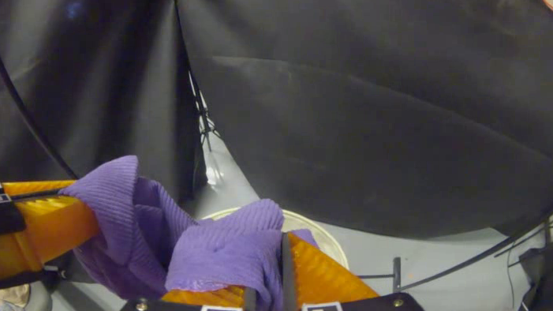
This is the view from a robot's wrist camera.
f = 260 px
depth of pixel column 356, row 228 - 80.0 centimetres.
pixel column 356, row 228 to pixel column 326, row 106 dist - 49.9 centimetres.
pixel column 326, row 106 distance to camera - 56.6 centimetres.
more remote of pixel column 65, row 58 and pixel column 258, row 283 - Pixel column 65, row 58.
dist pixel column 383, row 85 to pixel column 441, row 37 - 17.5 centimetres.
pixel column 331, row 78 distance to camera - 51.8 centimetres.
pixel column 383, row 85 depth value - 47.6 centimetres.
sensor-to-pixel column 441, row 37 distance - 35.6 centimetres.
